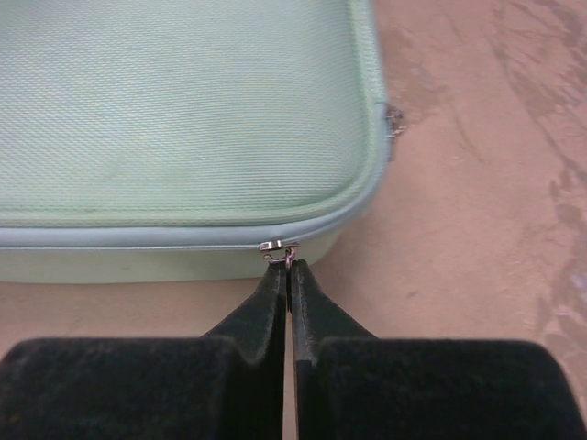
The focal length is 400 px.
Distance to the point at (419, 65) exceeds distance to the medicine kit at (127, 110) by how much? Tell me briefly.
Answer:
By about 5.5 inches.
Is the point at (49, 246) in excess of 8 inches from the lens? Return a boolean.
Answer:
False
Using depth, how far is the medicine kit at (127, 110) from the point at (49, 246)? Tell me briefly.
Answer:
approx 2.0 inches
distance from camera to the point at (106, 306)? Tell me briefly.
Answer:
Estimated at 7.7 inches.
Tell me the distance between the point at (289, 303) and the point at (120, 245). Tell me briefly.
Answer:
Roughly 2.2 inches.
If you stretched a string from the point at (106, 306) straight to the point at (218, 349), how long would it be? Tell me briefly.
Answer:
It comes to 7.3 inches.
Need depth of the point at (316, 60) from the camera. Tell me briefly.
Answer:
It's 5.9 inches away.
